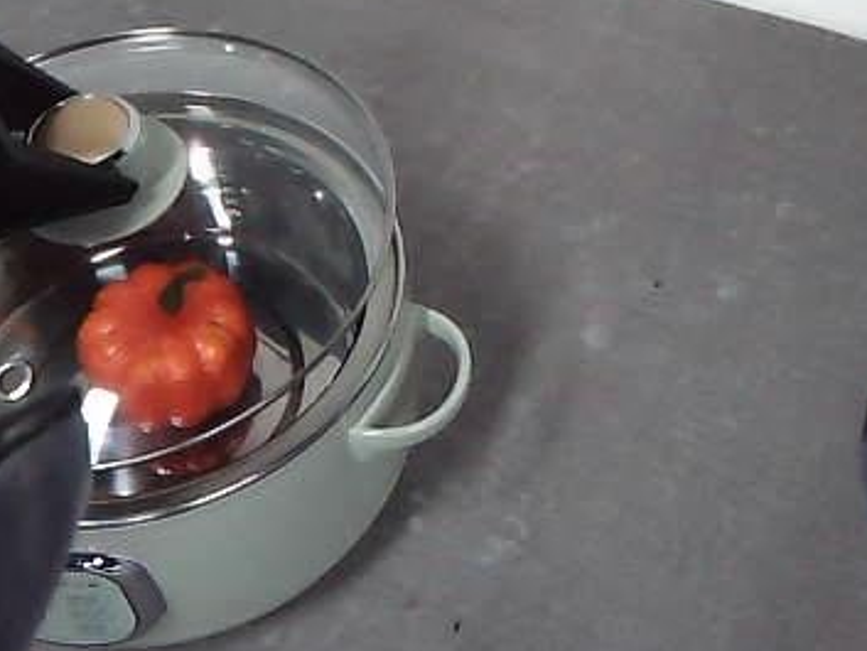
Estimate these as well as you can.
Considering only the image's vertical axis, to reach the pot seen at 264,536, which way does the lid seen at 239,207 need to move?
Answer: down
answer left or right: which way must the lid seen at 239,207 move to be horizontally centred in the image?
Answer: right
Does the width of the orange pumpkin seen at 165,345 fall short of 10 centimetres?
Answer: Yes
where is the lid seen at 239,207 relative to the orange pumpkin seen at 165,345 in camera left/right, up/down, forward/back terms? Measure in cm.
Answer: right by 1.6, up by 6.2, forward by 7.6
